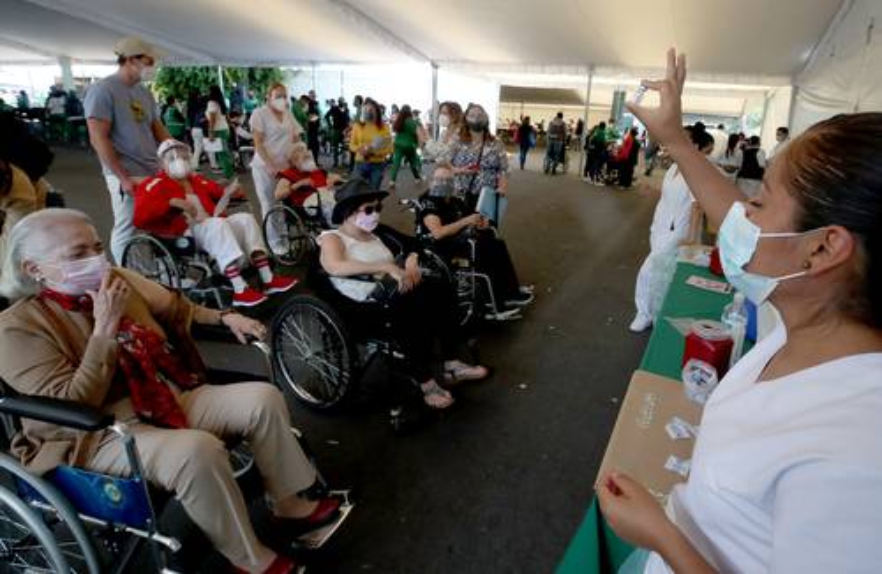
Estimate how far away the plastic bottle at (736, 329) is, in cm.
170.4
